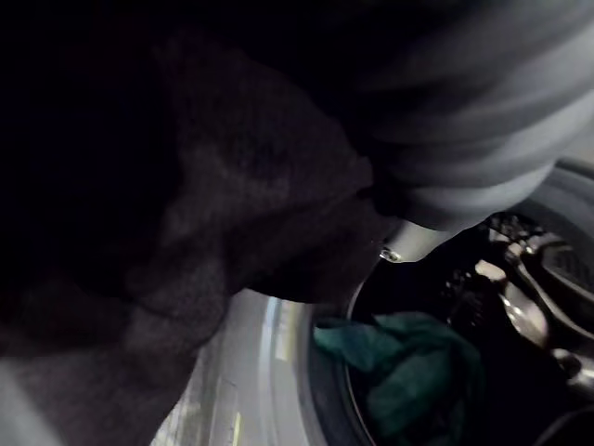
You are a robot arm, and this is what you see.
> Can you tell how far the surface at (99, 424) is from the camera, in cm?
6.9 cm.
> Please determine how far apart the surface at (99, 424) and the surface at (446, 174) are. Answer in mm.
109 mm.
